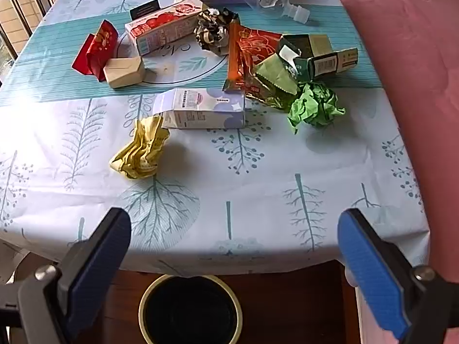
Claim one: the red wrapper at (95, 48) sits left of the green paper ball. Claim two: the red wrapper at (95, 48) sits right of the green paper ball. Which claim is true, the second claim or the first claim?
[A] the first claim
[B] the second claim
[A]
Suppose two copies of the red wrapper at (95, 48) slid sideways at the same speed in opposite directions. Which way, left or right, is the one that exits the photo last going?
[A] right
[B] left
[A]
